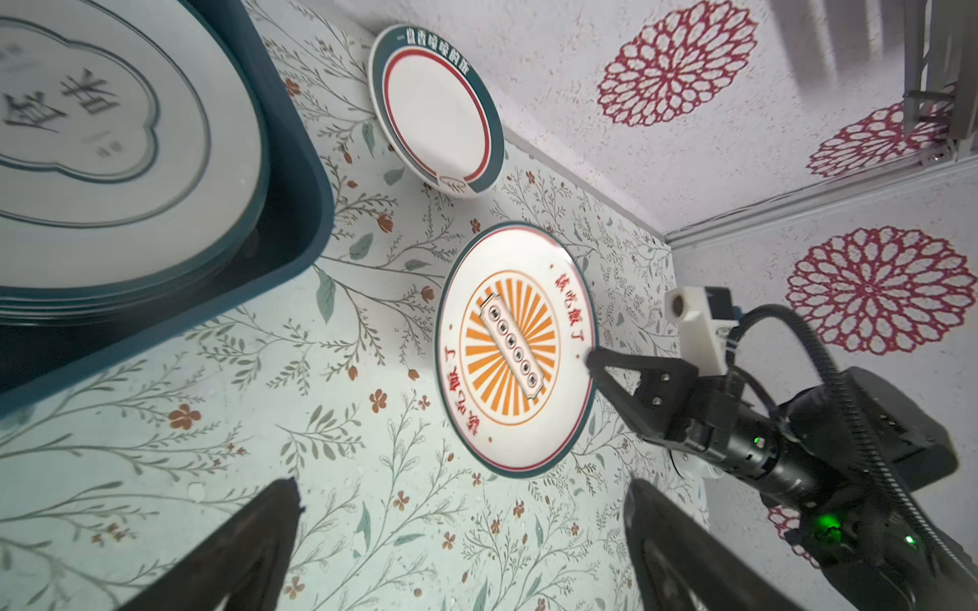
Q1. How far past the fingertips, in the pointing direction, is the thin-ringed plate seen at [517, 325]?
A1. Approximately 6.8in.

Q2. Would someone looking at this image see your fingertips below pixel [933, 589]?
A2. No.

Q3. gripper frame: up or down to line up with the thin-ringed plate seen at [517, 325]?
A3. It's down in the gripper's frame.

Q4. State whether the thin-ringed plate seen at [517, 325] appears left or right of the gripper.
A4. My answer: right.

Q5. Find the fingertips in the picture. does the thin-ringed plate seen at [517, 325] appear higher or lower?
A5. In the picture, the thin-ringed plate seen at [517, 325] appears higher than the fingertips.

